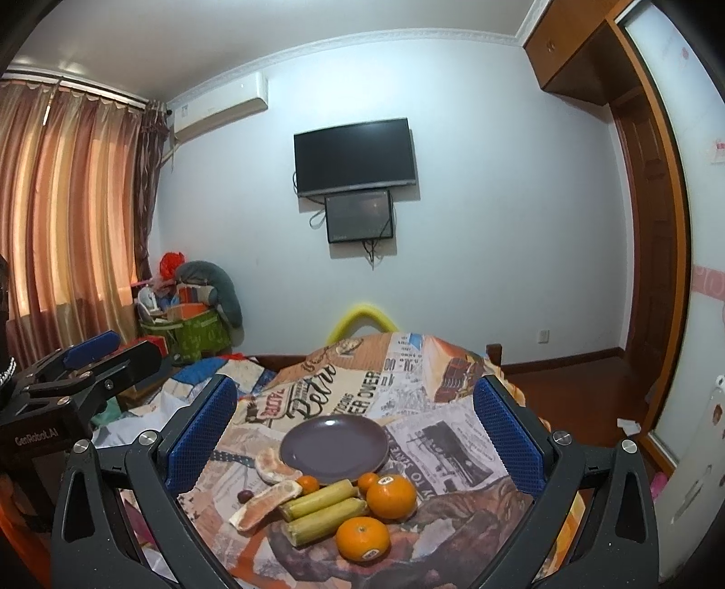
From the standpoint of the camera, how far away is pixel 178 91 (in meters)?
1.552

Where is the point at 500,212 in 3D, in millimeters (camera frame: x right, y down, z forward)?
(900, -548, 1509)

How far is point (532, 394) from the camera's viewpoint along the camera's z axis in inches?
55.44

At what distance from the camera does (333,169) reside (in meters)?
1.553

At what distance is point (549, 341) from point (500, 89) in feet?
5.889

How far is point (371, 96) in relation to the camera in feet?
4.841

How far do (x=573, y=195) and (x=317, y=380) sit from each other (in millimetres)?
1963

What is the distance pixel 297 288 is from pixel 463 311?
1.077m

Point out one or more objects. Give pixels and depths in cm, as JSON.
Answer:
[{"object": "empty purple plate", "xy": [334, 444], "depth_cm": 46.8}]

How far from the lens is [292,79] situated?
1513mm

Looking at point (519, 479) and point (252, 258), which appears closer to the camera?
point (519, 479)

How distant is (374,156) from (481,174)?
669 millimetres

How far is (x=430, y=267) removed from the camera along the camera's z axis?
1655 millimetres

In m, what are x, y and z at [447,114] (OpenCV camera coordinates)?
(0.594, -1.183, 1.427)

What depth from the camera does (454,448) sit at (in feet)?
1.410

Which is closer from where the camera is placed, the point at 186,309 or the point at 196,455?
the point at 196,455

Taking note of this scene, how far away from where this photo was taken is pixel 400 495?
0.290m

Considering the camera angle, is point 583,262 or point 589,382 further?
point 583,262
